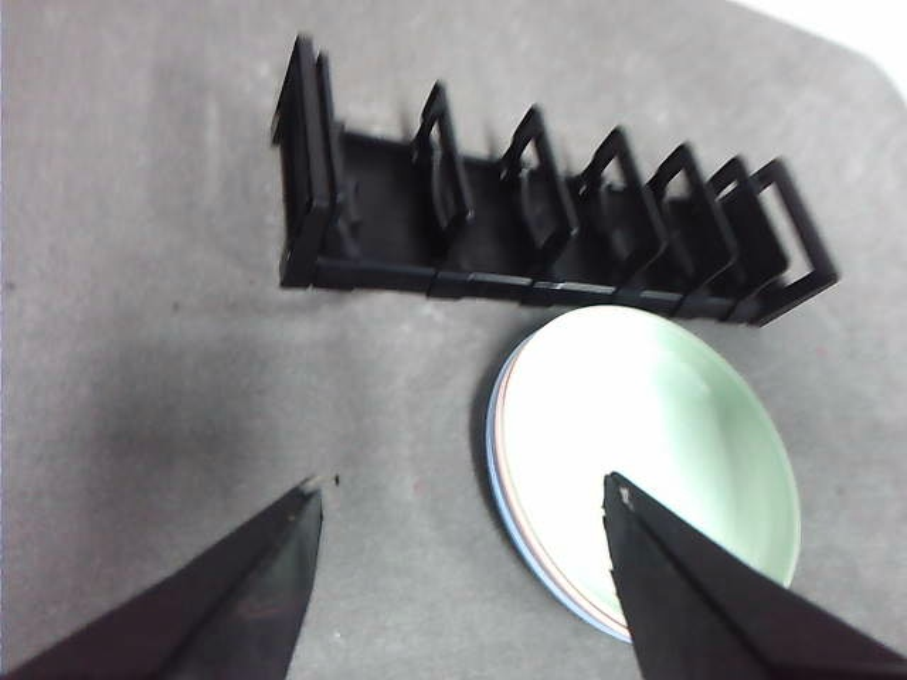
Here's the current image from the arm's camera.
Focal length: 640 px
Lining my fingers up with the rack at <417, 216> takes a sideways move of 3 cm to the left.
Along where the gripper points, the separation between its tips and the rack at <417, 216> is 32 cm.
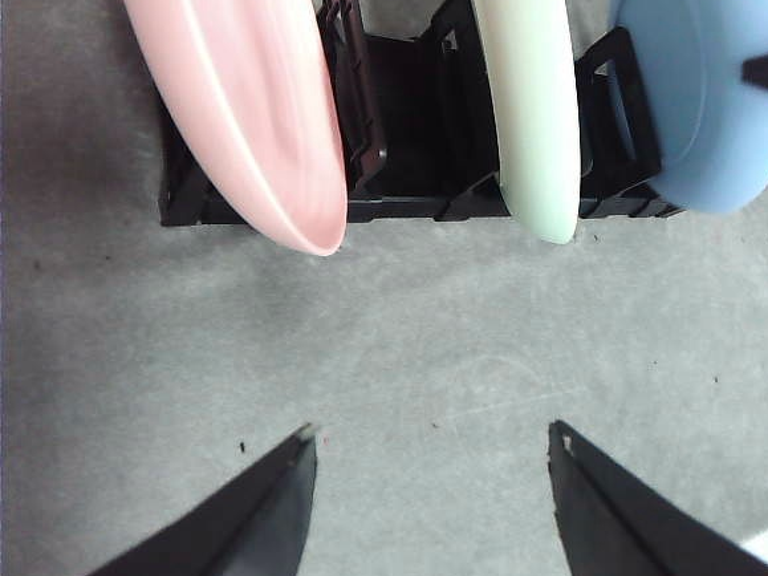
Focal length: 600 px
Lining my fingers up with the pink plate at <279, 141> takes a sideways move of 7 cm to the left.
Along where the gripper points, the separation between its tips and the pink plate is 19 cm.
